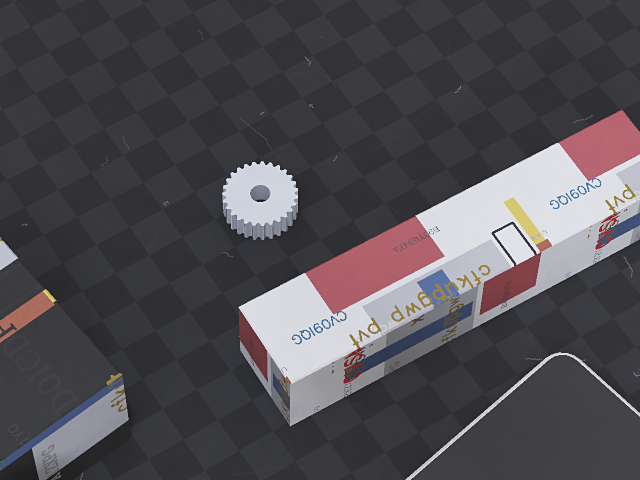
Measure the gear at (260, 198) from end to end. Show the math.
True size ≈ 3.5 cm
Opposite edges: (260, 163), (260, 237)
Size in the image = 237 − 163 = 74 px
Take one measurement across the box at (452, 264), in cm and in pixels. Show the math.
True size ≈ 5.8 cm
Opposite edges: (424, 211), (483, 322)
Size in the image = √((483 − 424)² + (322 − 211)²) = 126 px
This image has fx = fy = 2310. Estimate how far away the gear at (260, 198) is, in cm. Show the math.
Depth = focal length × true size / size in the image = 2310 × 3.5 / 74 = 109.3 cm
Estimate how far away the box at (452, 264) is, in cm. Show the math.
Depth = focal length × true size / size in the image = 2310 × 5.8 / 126 = 106.3 cm
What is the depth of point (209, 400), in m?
1.018
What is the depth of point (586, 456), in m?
0.996
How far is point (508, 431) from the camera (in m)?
1.002
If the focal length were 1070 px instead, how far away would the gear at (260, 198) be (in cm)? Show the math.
Depth = focal length × true size / size in the image = 1070 × 3.5 / 74 = 50.6 cm
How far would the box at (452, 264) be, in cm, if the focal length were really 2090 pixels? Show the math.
Depth = focal length × true size / size in the image = 2090 × 5.8 / 126 = 96.2 cm
